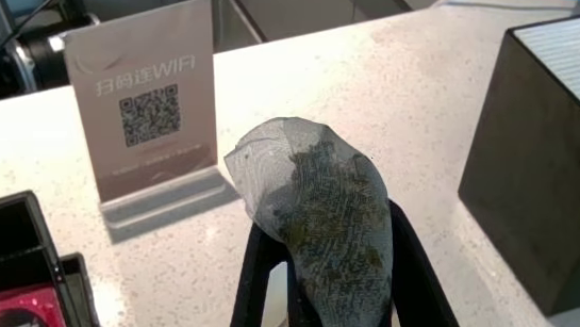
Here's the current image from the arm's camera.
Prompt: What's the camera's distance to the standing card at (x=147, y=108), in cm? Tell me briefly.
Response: Somewhere near 50.6 centimeters.

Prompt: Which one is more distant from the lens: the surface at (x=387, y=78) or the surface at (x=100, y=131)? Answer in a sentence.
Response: The surface at (x=387, y=78) is the farther one.

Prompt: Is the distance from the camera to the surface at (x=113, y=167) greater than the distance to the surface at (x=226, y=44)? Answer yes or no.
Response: no

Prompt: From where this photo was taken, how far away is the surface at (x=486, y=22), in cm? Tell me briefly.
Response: About 75.2 centimeters from the camera.

